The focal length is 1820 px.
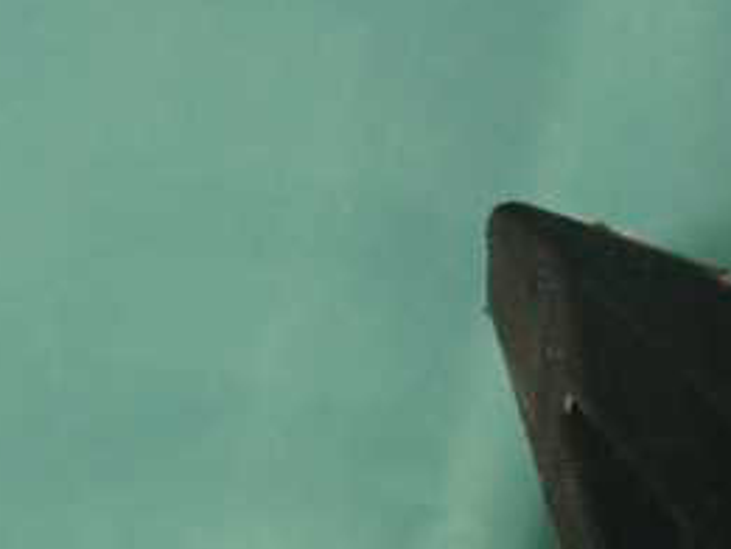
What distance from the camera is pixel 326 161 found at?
14.83 inches

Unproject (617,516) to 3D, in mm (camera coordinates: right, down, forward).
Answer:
(18, 17, 133)

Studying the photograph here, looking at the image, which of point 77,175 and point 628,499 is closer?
point 628,499

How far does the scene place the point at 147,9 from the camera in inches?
14.23

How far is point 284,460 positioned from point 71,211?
0.074 meters

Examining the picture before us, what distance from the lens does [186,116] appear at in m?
0.371

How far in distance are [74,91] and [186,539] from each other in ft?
0.354

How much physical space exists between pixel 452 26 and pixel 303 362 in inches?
3.16

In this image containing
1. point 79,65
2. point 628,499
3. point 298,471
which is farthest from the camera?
point 298,471

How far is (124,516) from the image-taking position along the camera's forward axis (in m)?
0.407

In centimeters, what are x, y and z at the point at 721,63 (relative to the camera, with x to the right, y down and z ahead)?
(7.1, -4.2, 37.2)

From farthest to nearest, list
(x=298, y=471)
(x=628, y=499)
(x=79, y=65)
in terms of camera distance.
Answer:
1. (x=298, y=471)
2. (x=79, y=65)
3. (x=628, y=499)

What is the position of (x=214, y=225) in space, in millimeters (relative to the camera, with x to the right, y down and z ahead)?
(-32, -10, 381)

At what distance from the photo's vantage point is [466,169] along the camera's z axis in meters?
0.379

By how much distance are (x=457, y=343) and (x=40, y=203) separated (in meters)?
0.094

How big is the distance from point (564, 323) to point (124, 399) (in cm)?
26.7

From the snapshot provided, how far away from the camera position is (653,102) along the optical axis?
37.5 cm

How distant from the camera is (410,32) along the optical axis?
36.7 centimetres

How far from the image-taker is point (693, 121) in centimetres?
37.7

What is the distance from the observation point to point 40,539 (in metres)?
0.409

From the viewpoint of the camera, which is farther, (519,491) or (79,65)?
(519,491)

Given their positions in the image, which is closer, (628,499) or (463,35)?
(628,499)

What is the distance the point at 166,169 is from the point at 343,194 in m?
0.037
